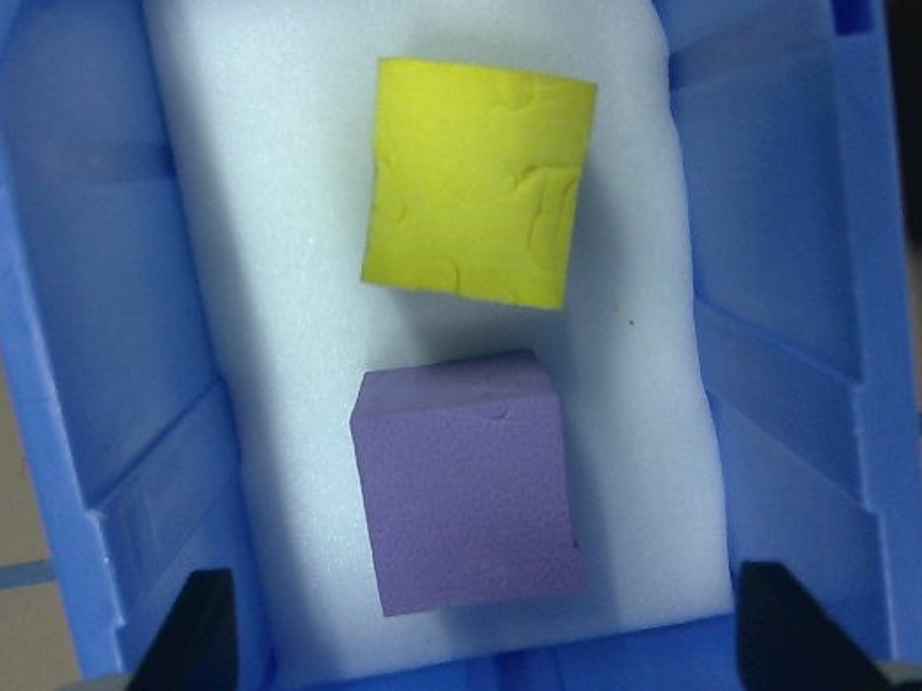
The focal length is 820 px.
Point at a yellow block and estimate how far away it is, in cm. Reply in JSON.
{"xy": [477, 183], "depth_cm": 22.3}
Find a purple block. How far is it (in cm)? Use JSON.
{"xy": [467, 482], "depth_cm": 23.6}
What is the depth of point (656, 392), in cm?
29.3
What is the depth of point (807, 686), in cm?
11.5
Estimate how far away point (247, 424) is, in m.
0.30
